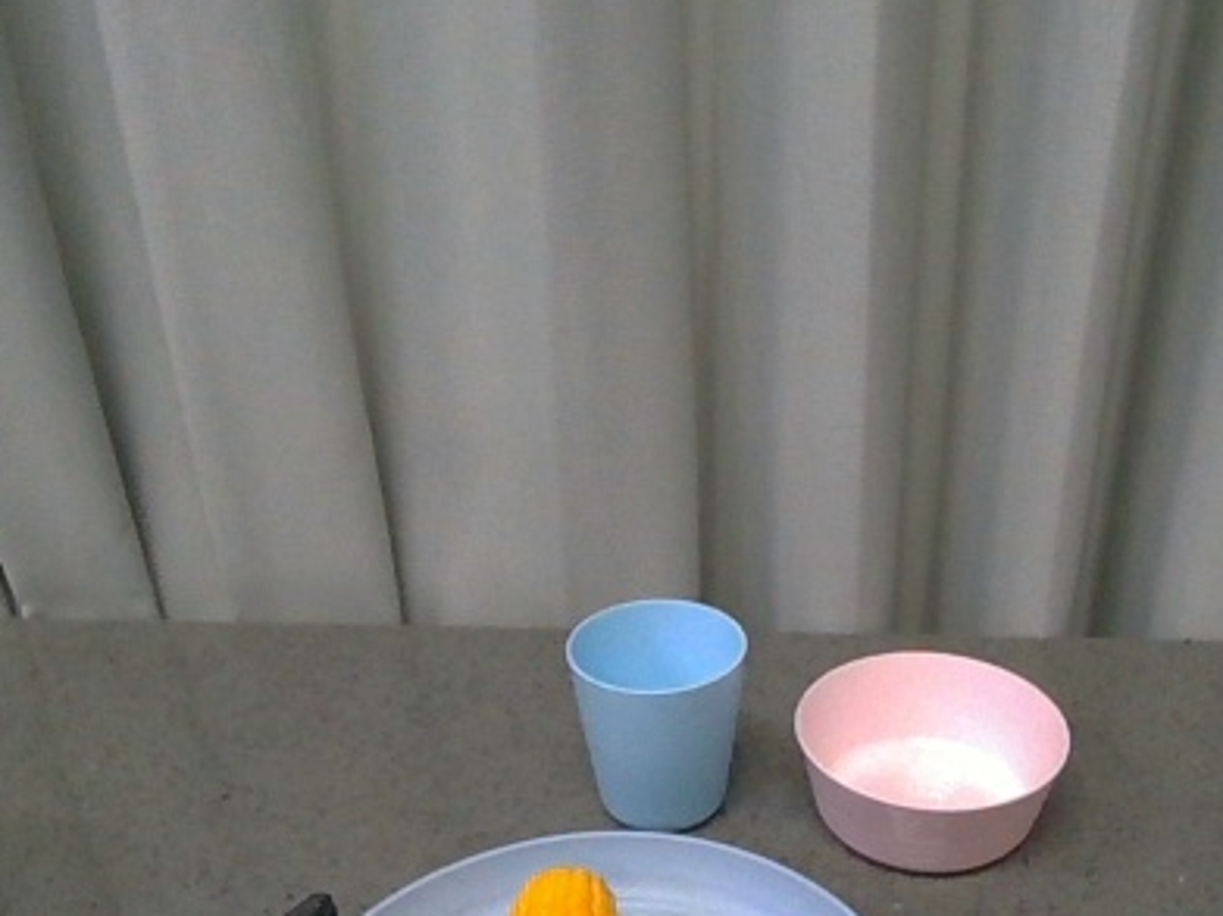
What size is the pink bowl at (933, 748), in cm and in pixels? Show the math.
Actual size ≈ 11.2 cm
Opposite edges: (808, 761), (1065, 761)
Size in the image = 1065 - 808 = 257 px
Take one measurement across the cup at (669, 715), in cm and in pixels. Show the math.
Actual size ≈ 6.6 cm
Opposite edges: (580, 715), (736, 715)
Size in the image = 736 - 580 = 156 px
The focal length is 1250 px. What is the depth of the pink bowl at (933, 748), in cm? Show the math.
Distance = focal length * actual size / size in the image = 1250 * 11.2 / 257 = 54.5 cm
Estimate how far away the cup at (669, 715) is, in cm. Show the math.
Distance = focal length * actual size / size in the image = 1250 * 6.6 / 156 = 52.9 cm
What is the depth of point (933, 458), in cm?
69.1
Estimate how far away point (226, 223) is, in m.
0.587
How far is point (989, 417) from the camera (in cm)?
67.2
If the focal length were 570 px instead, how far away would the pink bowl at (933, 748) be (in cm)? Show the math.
Distance = focal length * actual size / size in the image = 570 * 11.2 / 257 = 24.8 cm
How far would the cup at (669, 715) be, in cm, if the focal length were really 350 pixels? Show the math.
Distance = focal length * actual size / size in the image = 350 * 6.6 / 156 = 14.8 cm
